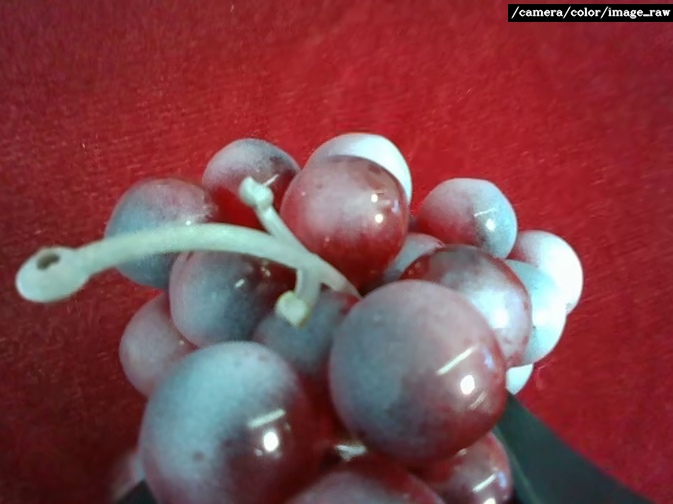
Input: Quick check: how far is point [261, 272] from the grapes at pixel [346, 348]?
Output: Just about 2.4 cm.
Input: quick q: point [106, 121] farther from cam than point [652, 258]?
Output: no
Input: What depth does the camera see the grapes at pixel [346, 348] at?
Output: It's 7.7 cm away.
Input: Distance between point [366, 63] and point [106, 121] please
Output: Roughly 9.7 cm.
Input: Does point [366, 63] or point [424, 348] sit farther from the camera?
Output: Point [366, 63], by depth.
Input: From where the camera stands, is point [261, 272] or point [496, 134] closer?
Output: Looks like point [261, 272].
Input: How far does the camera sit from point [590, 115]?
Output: Close to 27.3 cm.
